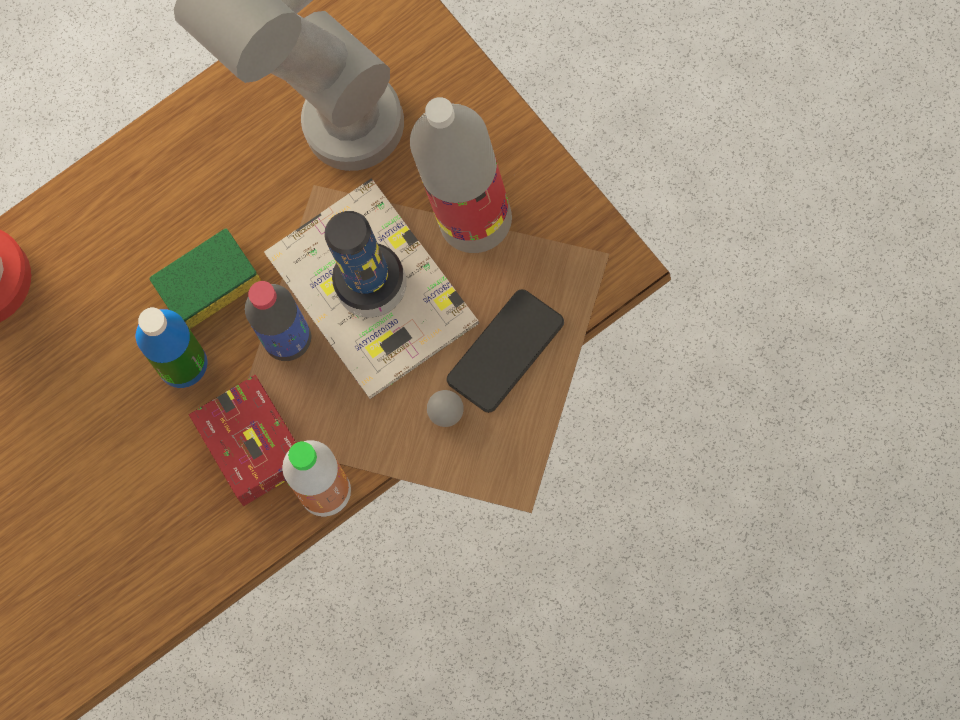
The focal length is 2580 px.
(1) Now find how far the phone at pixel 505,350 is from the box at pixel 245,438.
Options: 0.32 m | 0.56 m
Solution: 0.32 m
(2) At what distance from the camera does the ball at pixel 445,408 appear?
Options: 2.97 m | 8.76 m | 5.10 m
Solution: 2.97 m
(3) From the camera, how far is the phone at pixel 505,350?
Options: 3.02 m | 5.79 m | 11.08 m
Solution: 3.02 m
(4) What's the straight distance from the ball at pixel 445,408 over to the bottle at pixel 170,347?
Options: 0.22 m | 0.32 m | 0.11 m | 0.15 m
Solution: 0.32 m
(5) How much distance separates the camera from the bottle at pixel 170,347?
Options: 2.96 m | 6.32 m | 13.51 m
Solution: 2.96 m
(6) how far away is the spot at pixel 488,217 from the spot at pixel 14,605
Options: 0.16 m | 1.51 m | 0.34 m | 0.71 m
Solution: 0.71 m
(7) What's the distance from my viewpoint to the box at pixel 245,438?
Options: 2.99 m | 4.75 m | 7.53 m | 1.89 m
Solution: 2.99 m
